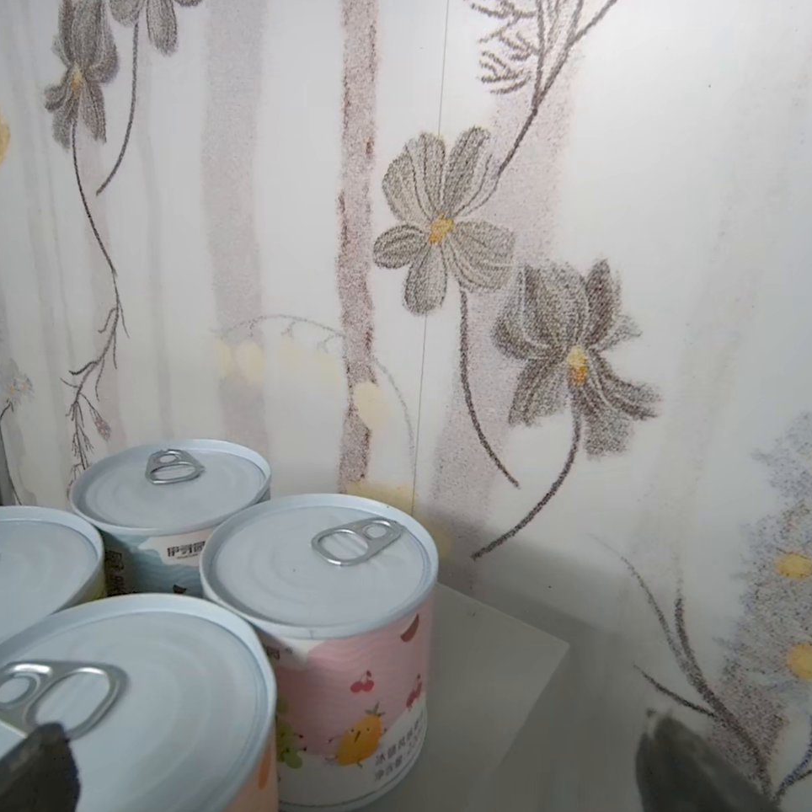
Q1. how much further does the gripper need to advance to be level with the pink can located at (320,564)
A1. It's 3.2 inches.

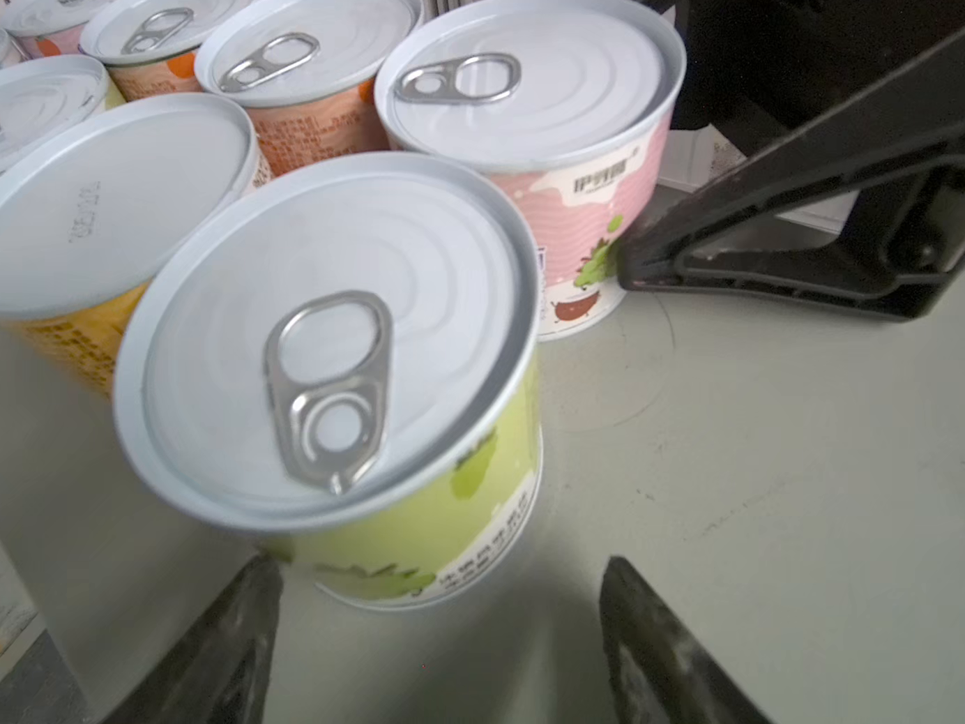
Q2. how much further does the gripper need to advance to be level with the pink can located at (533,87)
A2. It's 2.5 inches.

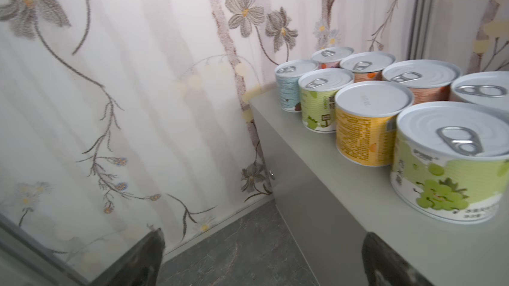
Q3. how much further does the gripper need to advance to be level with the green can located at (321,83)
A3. It's 8.2 inches.

